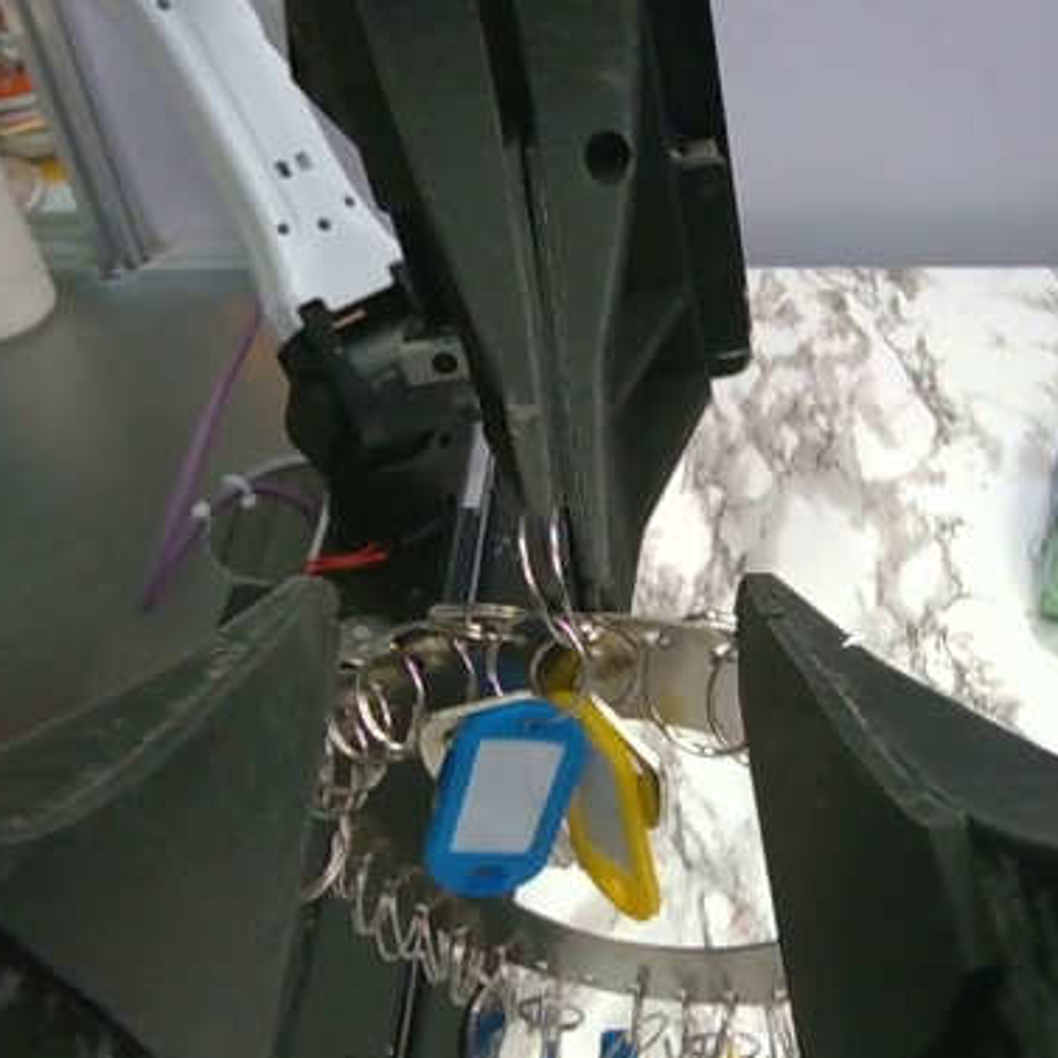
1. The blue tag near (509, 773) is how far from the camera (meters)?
0.182
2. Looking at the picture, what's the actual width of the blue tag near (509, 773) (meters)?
0.022
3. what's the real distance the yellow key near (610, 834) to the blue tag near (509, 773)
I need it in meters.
0.026
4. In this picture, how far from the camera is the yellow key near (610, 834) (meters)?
0.195
